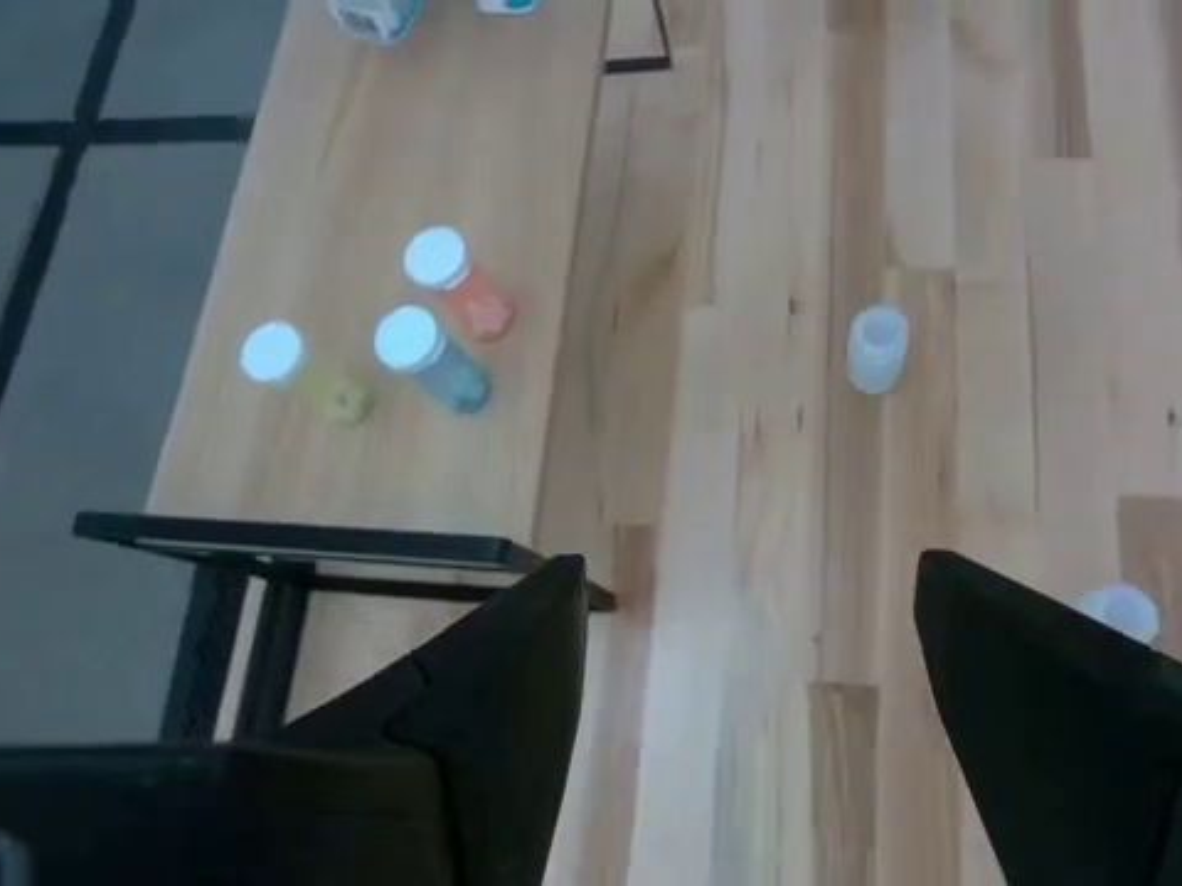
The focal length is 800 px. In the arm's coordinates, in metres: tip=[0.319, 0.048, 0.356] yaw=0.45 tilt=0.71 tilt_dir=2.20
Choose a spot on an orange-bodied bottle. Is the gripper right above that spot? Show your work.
Orange-bodied bottle: pixel (437, 262)
Where the gripper would land: (799, 706)
Offset right in the picture ≈ -0.133 m
Offset up in the picture ≈ 0.165 m
Picture right, in the arm's axes = (cos(yaw), sin(yaw)) = (cos(0.45), sin(0.45)) = (0.900, 0.435)
Picture up, in the arm's axes = (-sin(yaw), cos(yaw)) = (-0.435, 0.900)
Move = offset right × picture right + offset up × picture up = -0.133 × (0.900, 0.435) + 0.165 × (-0.435, 0.900) = (-0.191, 0.091) m
Target = tip + move = (0.319, 0.048) + (-0.191, 0.091) = (0.128, 0.139) m
Length of the move = √((-0.191)² + 0.091²) = 0.212 m
Lined up (within 0.02 m)? 0.212 ≥ 0.02, so no
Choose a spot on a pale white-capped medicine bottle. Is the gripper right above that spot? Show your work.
Pale white-capped medicine bottle: pixel (414, 348)
Where the gripper would land: (799, 706)
Offset right in the picture ≈ -0.140 m
Offset up in the picture ≈ 0.128 m
Picture right, in the arm's axes = (cos(yaw), sin(yaw)) = (cos(0.45), sin(0.45)) = (0.900, 0.435)
Picture up, in the arm's axes = (-sin(yaw), cos(yaw)) = (-0.435, 0.900)
Move = offset right × picture right + offset up × picture up = -0.140 × (0.900, 0.435) + 0.128 × (-0.435, 0.900) = (-0.182, 0.054) m
Target = tip + move = (0.319, 0.048) + (-0.182, 0.054) = (0.137, 0.102) m
Length of the move = √((-0.182)² + 0.054²) = 0.190 m
Lined up (within 0.02 m)? 0.190 ≥ 0.02, so no
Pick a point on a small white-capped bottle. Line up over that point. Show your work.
Small white-capped bottle: pixel (880, 328)
Where the gripper would land: (799, 706)
Offset right in the picture ≈ 0.057 m
Offset up in the picture ≈ 0.198 m
Picture right, in the arm's axes = (cos(yaw), sin(yaw)) = (cos(0.45), sin(0.45)) = (0.900, 0.435)
Picture up, in the arm's axes = (-sin(yaw), cos(yaw)) = (-0.435, 0.900)
Move = offset right × picture right + offset up × picture up = 0.057 × (0.900, 0.435) + 0.198 × (-0.435, 0.900) = (-0.035, 0.203) m
Target = tip + move = (0.319, 0.048) + (-0.035, 0.203) = (0.284, 0.251) m
Length of the move = √((-0.035)² + 0.203²) = 0.206 m
Lined up to begin with (within 0.02 m)? 0.206 ≥ 0.02, so no
